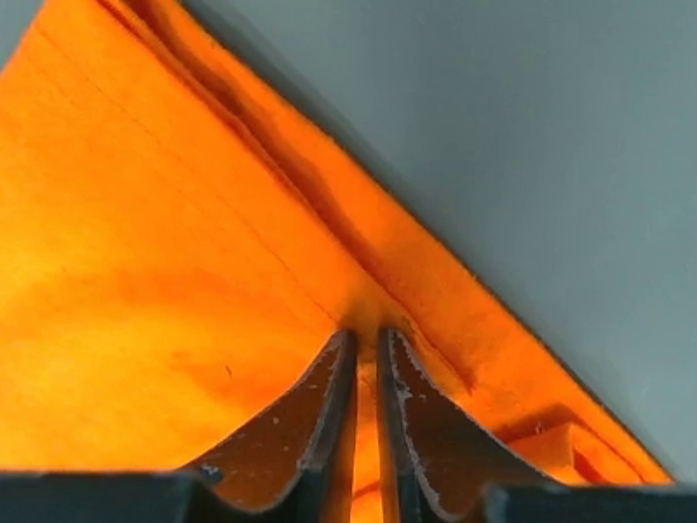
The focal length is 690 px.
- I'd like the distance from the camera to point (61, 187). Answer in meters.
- Approximately 0.150 meters
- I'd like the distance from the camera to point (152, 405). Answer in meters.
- Approximately 0.176 meters
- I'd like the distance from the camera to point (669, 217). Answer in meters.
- Approximately 0.123 meters
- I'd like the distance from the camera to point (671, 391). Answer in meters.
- Approximately 0.141 meters
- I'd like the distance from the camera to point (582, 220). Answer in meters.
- Approximately 0.128 meters
